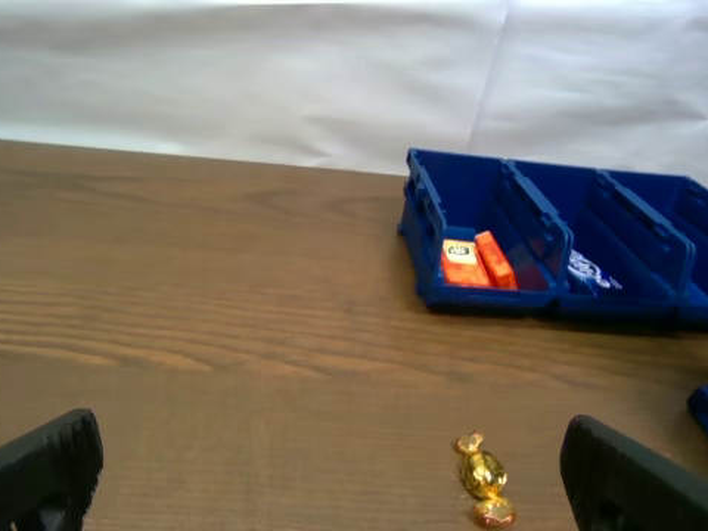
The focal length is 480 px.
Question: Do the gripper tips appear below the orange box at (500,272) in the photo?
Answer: Yes.

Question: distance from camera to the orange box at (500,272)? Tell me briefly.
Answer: Close to 406 millimeters.

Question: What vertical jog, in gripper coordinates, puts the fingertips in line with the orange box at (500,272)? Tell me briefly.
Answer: You'd move 110 millimeters down.

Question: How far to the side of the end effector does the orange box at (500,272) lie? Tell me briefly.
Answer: Around 143 millimeters right.

